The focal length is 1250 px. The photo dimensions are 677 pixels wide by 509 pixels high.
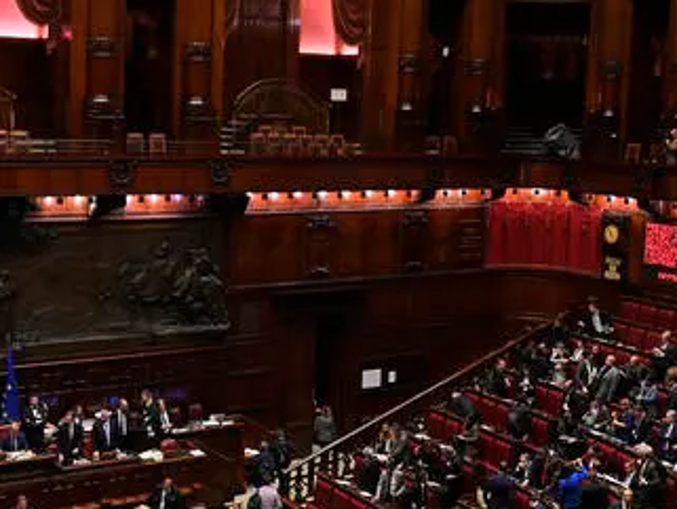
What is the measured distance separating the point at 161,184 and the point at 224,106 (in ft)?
13.1

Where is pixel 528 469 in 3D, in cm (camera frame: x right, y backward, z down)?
(247, -1618, 280)

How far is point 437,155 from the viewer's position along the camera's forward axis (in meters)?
23.2

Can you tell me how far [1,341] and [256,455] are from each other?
14.3 feet

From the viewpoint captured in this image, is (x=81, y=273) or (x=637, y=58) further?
(x=637, y=58)

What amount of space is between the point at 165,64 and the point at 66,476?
30.4 ft

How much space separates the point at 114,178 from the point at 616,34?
10.4 m

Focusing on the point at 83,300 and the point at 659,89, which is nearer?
the point at 83,300

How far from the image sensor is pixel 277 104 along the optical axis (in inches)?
946

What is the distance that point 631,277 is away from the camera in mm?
23050

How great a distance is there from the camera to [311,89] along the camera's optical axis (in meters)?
25.5

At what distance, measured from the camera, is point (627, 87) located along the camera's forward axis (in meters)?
24.1

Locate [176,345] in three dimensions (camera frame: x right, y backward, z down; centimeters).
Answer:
(-274, -2122, 153)

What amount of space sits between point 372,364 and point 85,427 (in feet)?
20.1

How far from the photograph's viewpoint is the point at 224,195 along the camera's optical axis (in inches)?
832

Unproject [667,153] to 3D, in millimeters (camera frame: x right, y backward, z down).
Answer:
(5824, -21987, -1793)

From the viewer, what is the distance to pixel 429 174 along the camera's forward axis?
76.1ft

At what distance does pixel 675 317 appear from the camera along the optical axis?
21392 millimetres

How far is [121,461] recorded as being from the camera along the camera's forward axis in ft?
60.8

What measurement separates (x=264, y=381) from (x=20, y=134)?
234 inches

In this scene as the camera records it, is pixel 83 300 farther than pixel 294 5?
No
